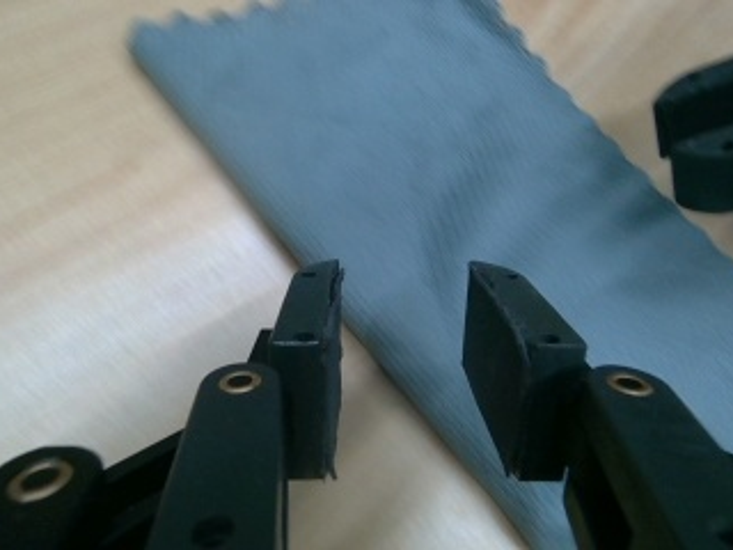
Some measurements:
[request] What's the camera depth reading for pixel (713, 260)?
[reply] 16.6 centimetres
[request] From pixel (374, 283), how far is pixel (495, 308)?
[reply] 5.7 centimetres
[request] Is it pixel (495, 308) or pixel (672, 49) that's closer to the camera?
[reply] pixel (495, 308)
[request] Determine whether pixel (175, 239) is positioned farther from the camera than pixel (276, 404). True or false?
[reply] true
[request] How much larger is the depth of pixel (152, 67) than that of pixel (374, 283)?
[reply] 2.1 centimetres
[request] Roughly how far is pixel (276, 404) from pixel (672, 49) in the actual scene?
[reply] 23.2 centimetres
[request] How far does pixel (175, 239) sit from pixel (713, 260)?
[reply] 17.1 centimetres
